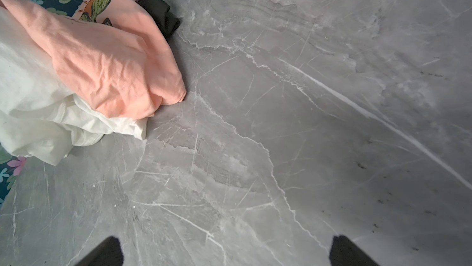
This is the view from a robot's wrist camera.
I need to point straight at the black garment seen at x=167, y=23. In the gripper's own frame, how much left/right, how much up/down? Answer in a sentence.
In the gripper frame, pointing the fingers straight at the black garment seen at x=167, y=23 calls for a shift of 4.0 in to the left and 2.7 in up.
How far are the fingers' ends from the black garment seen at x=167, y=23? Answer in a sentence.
The black garment seen at x=167, y=23 is located 15.6 in from the end effector's fingertips.
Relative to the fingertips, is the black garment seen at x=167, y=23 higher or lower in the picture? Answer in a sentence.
In the picture, the black garment seen at x=167, y=23 appears higher than the fingertips.
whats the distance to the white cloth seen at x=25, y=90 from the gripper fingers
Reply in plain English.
Straight-line range from the fingertips to the white cloth: 12.8 in.
